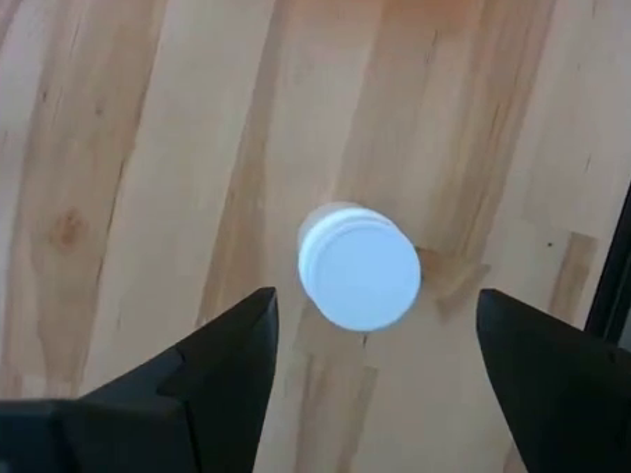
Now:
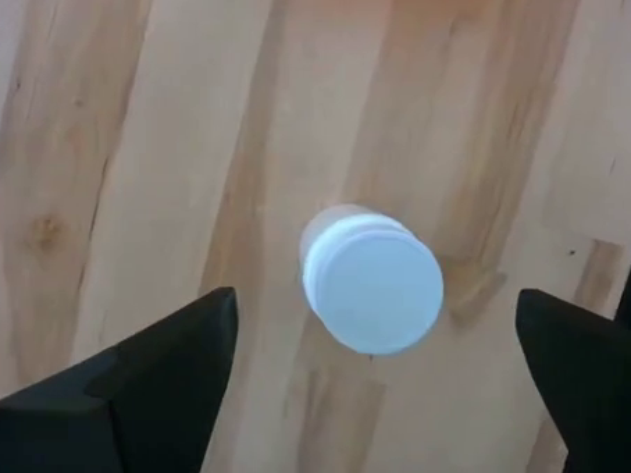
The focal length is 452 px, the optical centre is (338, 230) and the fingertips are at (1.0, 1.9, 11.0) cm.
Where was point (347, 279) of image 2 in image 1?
[337, 268]
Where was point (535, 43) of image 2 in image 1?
[513, 49]
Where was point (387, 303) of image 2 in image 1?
[370, 287]
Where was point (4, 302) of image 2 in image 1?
[32, 291]
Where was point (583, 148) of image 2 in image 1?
[559, 146]
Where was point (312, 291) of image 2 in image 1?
[306, 279]
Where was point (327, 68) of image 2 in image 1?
[321, 76]
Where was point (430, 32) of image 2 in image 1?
[415, 42]
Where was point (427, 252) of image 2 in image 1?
[406, 242]
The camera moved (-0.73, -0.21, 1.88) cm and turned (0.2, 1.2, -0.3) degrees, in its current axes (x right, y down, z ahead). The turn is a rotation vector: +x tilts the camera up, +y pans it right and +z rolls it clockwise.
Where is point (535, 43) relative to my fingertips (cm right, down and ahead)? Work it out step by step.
Same point in image 1: (513, 49)
Lens distortion: small
Corrected for the turn = (513, 49) rotated by (-0.2, -1.2, 0.3) degrees = (503, 53)
Parallax in x = 503 - 535 = -32 px
Pixels from centre = 503 - 338 = 165 px
Depth = (focal length · move right - pixels from centre · move ahead) / parallax = (452 · (-0.73) - 165 · 1.88) / (-32) = (-329.96 - 310.2) / (-32) = -640.16 / (-32) = 20.0 cm
Right of the camera = (x - centre x) · depth / focal length = (535 - 338) · 20.0 / 452 = 8.7 cm
Down from the camera = (y - centre y) · depth / focal length = (43 - 230) · 20.0 / 452 = -8.3 cm
Offset = (right, down, depth) - fingertips = (8.7, -8.3, 20.0) - (1.0, 1.9, 11.0) = (7.7, -10.2, 9.0) cm
Between the fingers? no
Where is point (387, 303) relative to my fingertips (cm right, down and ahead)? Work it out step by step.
Same point in image 1: (370, 287)
Lens distortion: small
Corrected for the turn = (370, 287) rotated by (-0.2, -1.2, 0.3) degrees = (360, 289)
Parallax in x = 360 - 387 = -27 px
Pixels from centre = 360 - 338 = 22 px
Depth = (focal length · move right - pixels from centre · move ahead) / parallax = (452 · (-0.73) - 22 · 1.88) / (-27) = (-329.96 - 41.36) / (-27) = -371.32 / (-27) = 13.8 cm
Right of the camera = (x - centre x) · depth / focal length = (387 - 338) · 13.8 / 452 = 1.5 cm
Down from the camera = (y - centre y) · depth / focal length = (303 - 230) · 13.8 / 452 = 2.2 cm
Offset = (right, down, depth) - fingertips = (1.5, 2.2, 13.8) - (1.0, 1.9, 11.0) = (0.5, 0.3, 2.8) cm
Between the fingers? no
